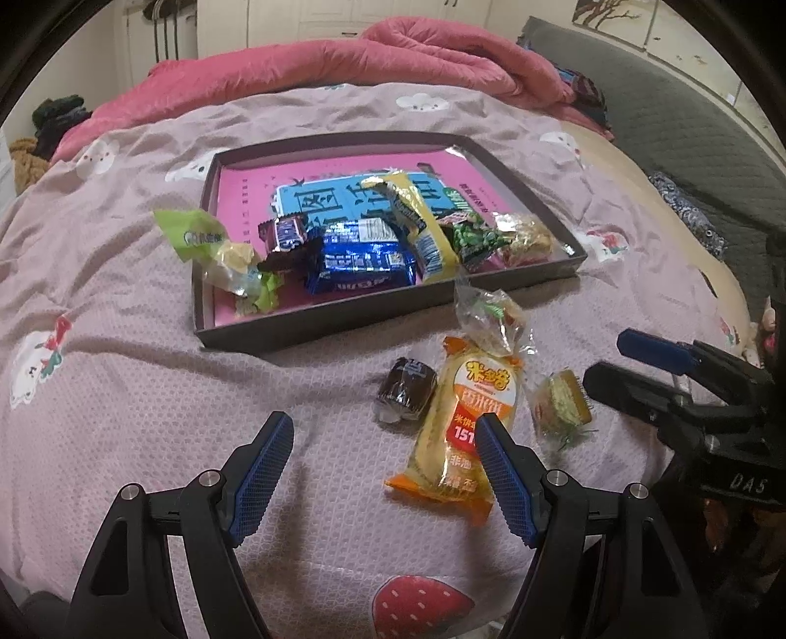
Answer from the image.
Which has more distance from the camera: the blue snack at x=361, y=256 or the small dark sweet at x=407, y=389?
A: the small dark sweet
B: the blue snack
B
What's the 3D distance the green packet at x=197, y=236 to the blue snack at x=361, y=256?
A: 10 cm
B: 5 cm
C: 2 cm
A
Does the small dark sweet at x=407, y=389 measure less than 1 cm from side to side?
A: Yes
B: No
B
